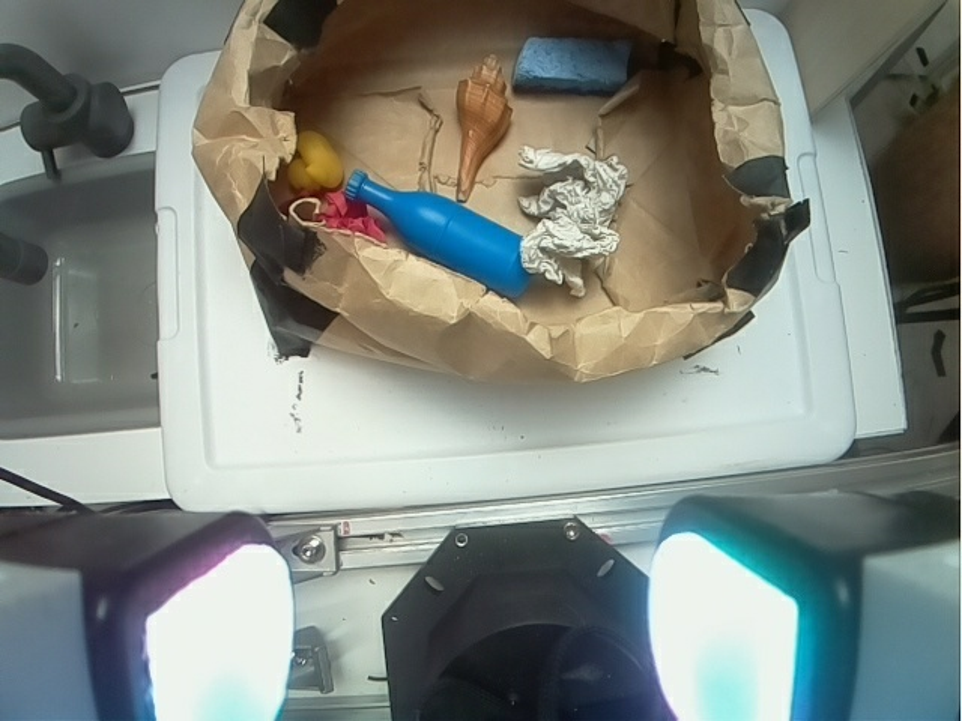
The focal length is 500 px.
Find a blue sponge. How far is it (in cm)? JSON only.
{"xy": [576, 66], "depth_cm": 29.1}
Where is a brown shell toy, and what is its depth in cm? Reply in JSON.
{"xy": [483, 104], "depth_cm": 28.2}
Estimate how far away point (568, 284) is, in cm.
27.6
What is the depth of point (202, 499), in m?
0.29
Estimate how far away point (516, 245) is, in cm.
26.3
